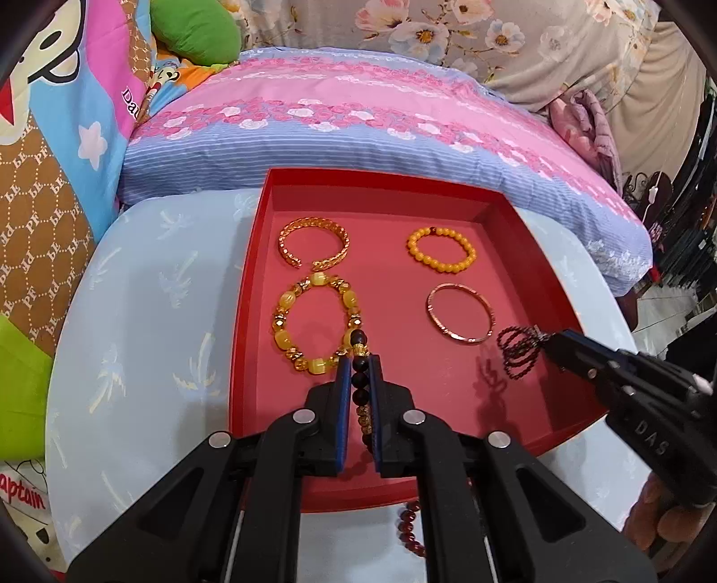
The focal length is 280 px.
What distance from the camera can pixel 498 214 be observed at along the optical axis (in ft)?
0.876

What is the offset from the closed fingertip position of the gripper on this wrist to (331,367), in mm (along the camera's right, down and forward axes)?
(-17, 15, 44)

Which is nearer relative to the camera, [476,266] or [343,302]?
[343,302]

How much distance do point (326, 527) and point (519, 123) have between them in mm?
1008

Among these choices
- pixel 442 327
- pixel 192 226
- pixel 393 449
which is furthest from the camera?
pixel 192 226

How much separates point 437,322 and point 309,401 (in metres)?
0.138

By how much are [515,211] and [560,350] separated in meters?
0.165

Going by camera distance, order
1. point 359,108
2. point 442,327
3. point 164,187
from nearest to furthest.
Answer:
point 442,327 < point 164,187 < point 359,108

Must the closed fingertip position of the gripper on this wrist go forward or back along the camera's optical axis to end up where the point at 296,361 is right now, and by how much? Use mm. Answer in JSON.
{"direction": "forward", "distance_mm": 39}

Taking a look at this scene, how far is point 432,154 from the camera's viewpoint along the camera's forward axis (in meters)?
0.319

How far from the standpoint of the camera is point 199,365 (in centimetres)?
16.0

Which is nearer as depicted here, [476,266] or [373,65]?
[476,266]

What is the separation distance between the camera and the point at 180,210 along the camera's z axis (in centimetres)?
23.9

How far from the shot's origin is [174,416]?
0.136 meters

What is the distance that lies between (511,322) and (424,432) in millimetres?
190

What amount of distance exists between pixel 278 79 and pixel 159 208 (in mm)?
412

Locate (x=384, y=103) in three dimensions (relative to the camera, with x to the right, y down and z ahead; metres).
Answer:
(0.045, -0.333, 0.408)

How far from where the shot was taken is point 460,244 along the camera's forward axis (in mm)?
266

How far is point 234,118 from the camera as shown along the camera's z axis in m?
0.297

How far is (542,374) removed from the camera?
0.192 m

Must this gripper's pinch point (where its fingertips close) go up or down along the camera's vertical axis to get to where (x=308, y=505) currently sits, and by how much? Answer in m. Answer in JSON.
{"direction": "down", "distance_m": 0.063}

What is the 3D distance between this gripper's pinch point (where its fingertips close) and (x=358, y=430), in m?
0.055

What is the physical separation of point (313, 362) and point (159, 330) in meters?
0.122

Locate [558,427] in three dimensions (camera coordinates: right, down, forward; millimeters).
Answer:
(167, 114, 164)

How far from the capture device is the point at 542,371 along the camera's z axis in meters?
0.194

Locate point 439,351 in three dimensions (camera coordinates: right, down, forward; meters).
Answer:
(0.059, 0.045, 0.194)

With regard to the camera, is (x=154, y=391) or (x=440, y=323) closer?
(x=154, y=391)
